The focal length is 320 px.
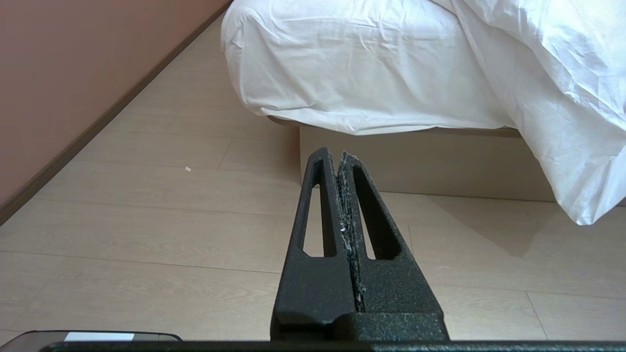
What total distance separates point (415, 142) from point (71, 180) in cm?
112.7

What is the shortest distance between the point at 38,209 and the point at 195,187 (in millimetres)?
473

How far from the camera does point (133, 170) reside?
110.0 centimetres

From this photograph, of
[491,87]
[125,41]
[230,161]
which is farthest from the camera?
[125,41]

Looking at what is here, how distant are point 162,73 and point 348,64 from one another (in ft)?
4.391

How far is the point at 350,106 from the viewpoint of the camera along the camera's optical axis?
0.775m

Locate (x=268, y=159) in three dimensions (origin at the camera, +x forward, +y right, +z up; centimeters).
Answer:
(114.6, -16.9, 6.7)

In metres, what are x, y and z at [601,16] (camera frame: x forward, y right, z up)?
(0.618, 0.561, 0.317)

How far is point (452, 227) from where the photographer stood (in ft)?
3.032

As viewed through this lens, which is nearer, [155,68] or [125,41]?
[125,41]

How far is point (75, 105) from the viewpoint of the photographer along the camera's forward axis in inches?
45.22

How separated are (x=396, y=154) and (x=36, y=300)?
0.995 meters

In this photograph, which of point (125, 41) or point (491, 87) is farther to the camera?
point (125, 41)

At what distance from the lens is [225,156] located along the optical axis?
115.6 centimetres

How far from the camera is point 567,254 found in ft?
2.857

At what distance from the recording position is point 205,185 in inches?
41.20

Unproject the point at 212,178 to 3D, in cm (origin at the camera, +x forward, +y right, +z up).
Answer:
(107.1, -35.1, -0.2)

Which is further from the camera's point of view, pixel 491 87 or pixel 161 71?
pixel 161 71

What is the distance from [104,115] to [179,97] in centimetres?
31.6

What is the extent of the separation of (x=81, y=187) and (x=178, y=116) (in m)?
0.469

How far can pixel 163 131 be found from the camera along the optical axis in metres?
1.270

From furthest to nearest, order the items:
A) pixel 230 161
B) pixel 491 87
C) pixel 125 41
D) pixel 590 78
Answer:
pixel 125 41, pixel 230 161, pixel 491 87, pixel 590 78

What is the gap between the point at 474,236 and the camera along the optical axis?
903mm
